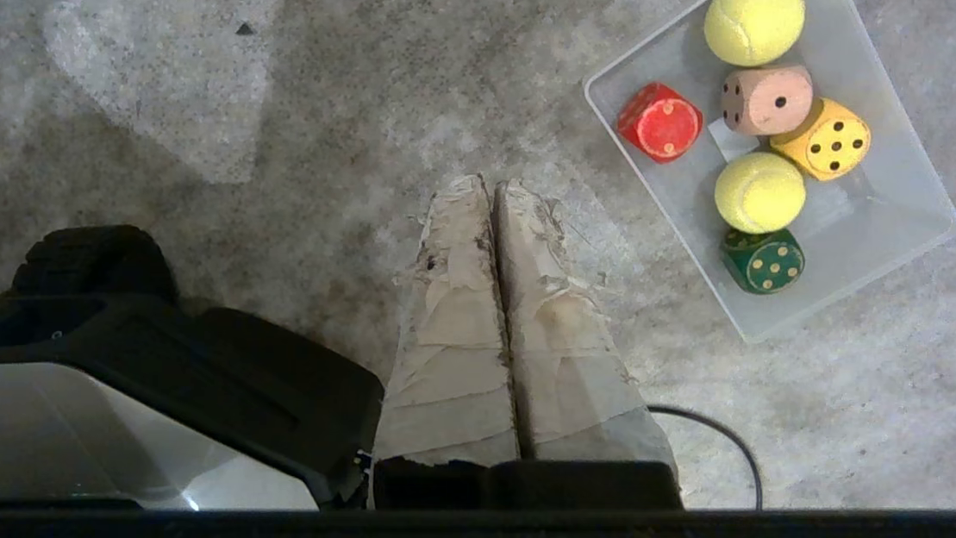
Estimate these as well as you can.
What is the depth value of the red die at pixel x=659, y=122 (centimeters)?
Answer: Around 41.9 cm.
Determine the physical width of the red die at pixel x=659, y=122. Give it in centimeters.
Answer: Around 5.9 cm.
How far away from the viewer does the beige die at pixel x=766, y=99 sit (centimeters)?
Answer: Around 41.1 cm.
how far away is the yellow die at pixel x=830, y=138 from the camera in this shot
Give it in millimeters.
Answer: Around 420 mm.
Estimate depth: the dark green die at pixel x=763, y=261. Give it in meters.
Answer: Around 0.459 m.
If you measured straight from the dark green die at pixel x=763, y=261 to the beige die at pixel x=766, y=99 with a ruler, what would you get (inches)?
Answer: Around 5.3 in.
